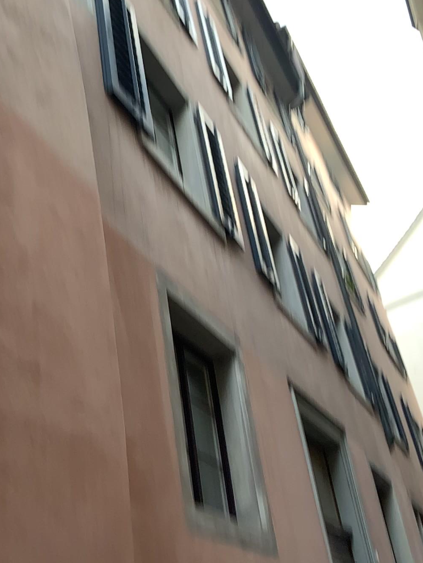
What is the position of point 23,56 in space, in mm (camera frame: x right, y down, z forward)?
(-864, -1038, 3109)

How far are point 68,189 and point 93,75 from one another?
126cm

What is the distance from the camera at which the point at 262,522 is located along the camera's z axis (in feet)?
14.0

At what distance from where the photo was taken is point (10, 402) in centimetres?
208

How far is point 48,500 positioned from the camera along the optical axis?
2.09 metres

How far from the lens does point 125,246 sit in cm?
363

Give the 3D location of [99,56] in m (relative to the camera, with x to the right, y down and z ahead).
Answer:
(-0.70, -1.42, 4.25)

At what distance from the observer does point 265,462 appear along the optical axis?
469cm

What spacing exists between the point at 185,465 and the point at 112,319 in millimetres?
1109

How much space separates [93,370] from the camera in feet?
8.58

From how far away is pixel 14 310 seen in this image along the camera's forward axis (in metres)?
2.27

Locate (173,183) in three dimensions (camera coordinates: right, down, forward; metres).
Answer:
(-0.27, -0.70, 4.85)

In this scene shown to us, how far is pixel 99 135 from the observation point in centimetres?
379

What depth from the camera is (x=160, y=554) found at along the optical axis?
9.56 ft
